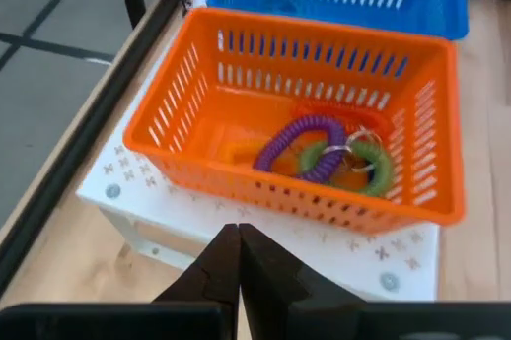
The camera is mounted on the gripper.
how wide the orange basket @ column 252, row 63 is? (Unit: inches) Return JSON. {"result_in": 6.2}
